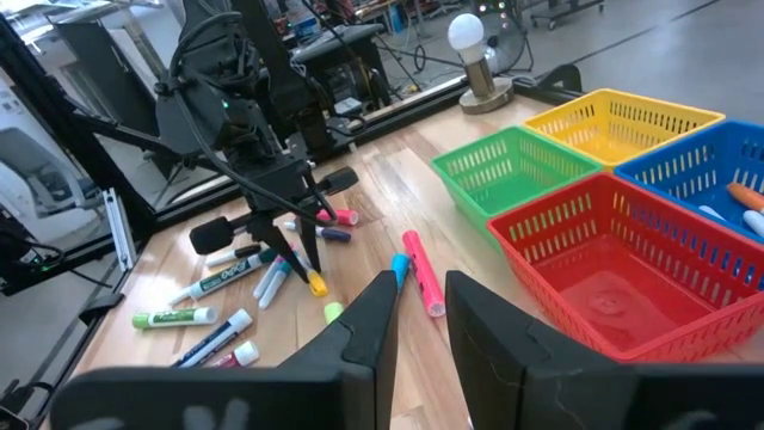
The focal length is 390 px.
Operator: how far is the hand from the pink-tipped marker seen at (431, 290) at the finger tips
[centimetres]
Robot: 23.0 cm
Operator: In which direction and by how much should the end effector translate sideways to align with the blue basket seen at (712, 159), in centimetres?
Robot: 27.1 cm to the right
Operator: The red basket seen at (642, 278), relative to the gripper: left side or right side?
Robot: right
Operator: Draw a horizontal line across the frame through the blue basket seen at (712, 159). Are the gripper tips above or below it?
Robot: below
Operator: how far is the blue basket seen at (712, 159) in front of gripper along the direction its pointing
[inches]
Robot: 9.1 in
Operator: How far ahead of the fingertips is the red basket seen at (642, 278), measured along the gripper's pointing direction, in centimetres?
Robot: 15.9 cm
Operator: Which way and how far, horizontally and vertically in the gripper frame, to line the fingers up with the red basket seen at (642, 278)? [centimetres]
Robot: 18.4 cm to the right; 8.9 cm down
